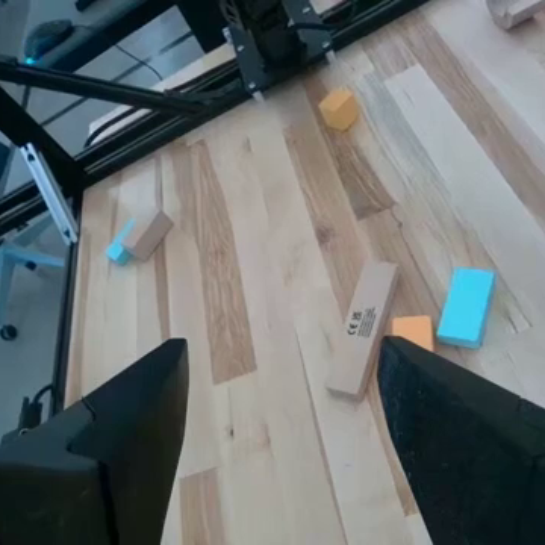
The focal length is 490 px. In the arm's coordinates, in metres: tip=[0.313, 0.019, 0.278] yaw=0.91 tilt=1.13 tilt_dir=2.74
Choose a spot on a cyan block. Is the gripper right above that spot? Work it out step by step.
Cyan block: at (468, 308)
Going straight down, the gripper lands: below the image
Offset right in the image ≈ 0.048 m
Offset up in the image ≈ 0.168 m
Image right, in the arm's axes = (cos(yaw), sin(yaw)) = (cos(0.91), sin(0.91)) = (0.614, 0.790)
Image up, in the arm's axes = (-sin(yaw), cos(yaw)) = (-0.790, 0.614)
Move = offset right · image right + offset up · image up = 0.048 · (0.614, 0.790) + 0.168 · (-0.790, 0.614) = (-0.103, 0.141) m
Goal = tip + move = (0.313, 0.019) + (-0.103, 0.141) = (0.210, 0.160) m
Length of the move = √((-0.103)² + 0.141²) = 0.175 m
Lined up (within 0.02 m)? 0.175 ≥ 0.02, so no
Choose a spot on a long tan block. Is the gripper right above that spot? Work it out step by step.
Long tan block: at (361, 327)
Going straight down, the gripper lands: below the image
Offset right in the image ≈ -0.036 m
Offset up in the image ≈ 0.176 m
Image right, in the arm's axes = (cos(yaw), sin(yaw)) = (cos(0.91), sin(0.91)) = (0.614, 0.790)
Image up, in the arm's axes = (-sin(yaw), cos(yaw)) = (-0.790, 0.614)
Move = offset right · image right + offset up · image up = -0.036 · (0.614, 0.790) + 0.176 · (-0.790, 0.614) = (-0.161, 0.080) m
Goal = tip + move = (0.313, 0.019) + (-0.161, 0.080) = (0.152, 0.099) m
Length of the move = √((-0.161)² + 0.080²) = 0.180 m
Lined up (within 0.02 m)? 0.180 ≥ 0.02, so no
